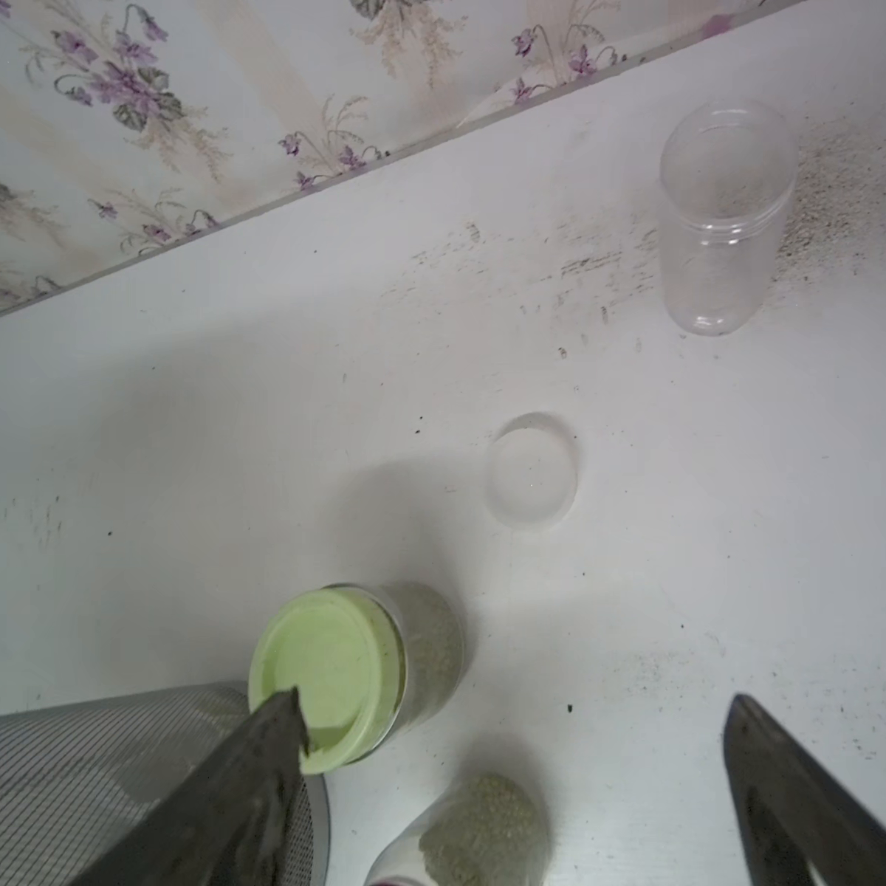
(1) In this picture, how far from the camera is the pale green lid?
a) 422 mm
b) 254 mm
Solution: b
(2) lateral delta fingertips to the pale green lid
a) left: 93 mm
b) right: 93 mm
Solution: a
